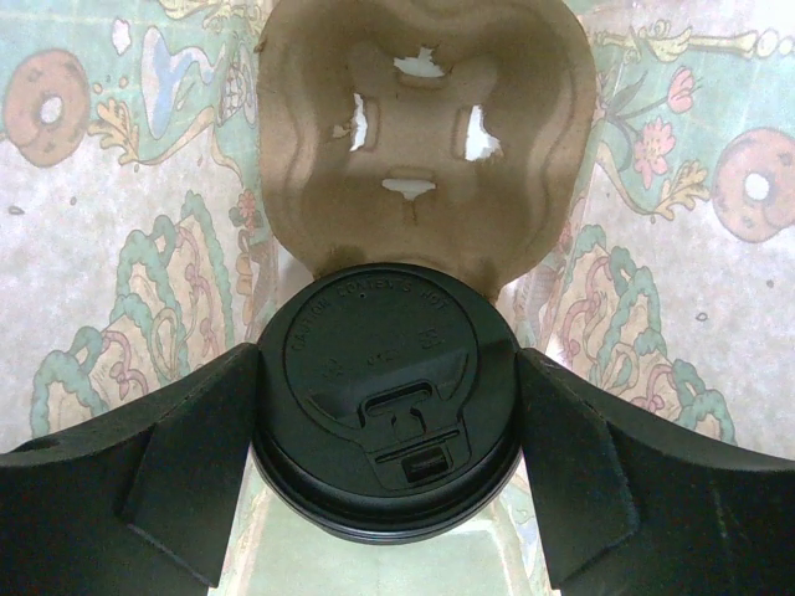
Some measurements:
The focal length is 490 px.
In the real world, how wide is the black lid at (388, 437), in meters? 0.068 meters
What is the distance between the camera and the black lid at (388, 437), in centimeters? 13.1 centimeters
